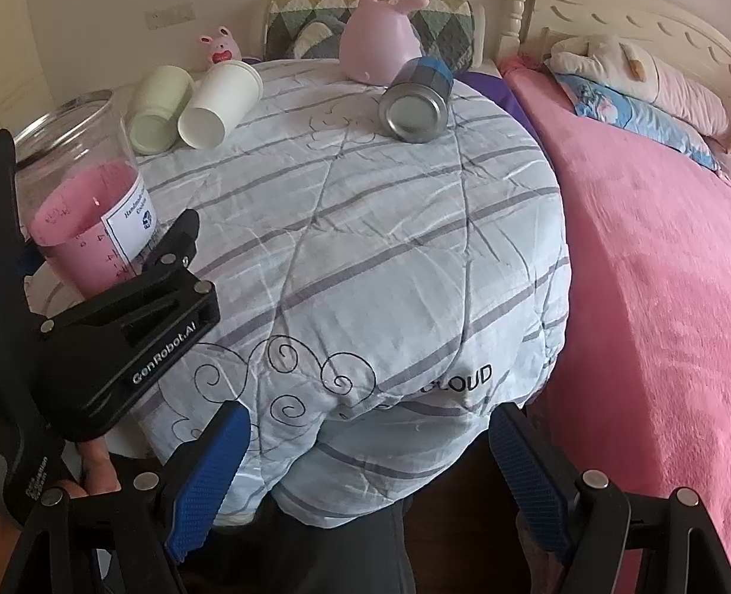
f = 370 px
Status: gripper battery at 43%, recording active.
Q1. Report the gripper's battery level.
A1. 43%

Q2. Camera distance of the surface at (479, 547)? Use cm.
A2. About 56.3 cm.

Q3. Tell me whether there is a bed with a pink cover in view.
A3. Yes, on the right.

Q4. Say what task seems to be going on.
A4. Handling containers on a table with grippers

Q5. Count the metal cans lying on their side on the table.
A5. One

